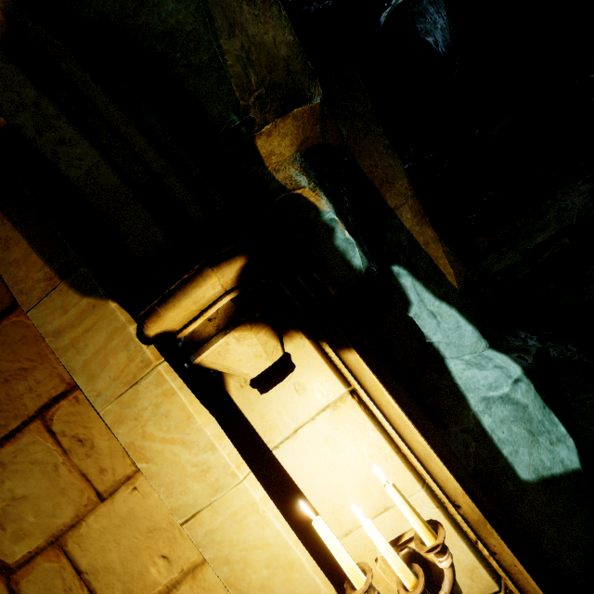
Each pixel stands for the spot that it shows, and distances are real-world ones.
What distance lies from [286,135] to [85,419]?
1874 millimetres

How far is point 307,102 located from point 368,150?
1.05 m

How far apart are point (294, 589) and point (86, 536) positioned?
104cm

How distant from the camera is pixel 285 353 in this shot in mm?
1342

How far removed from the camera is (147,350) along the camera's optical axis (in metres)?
1.46

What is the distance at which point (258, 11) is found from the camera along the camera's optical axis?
5.98 feet

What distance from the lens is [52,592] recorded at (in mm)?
1426

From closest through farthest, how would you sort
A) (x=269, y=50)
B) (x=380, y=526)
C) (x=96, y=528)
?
(x=380, y=526)
(x=96, y=528)
(x=269, y=50)

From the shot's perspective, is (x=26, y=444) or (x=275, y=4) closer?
(x=26, y=444)

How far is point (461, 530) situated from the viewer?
1360mm

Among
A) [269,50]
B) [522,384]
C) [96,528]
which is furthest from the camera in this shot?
[522,384]

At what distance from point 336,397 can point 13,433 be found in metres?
1.60

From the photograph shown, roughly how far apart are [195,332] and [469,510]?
1556 millimetres

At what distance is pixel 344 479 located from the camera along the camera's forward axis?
1363 millimetres

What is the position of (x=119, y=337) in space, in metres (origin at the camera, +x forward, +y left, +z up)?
(1.46, 0.88, -0.20)

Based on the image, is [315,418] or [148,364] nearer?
[315,418]

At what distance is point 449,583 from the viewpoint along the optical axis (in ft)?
3.68

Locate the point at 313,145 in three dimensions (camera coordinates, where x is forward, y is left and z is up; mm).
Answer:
(2154, -118, 1101)

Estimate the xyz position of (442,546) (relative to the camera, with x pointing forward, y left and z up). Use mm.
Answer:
(1101, -538, -923)

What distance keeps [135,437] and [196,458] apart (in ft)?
1.06

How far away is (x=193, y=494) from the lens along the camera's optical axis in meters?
1.44

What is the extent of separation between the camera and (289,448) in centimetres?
139

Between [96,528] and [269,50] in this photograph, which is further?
[269,50]
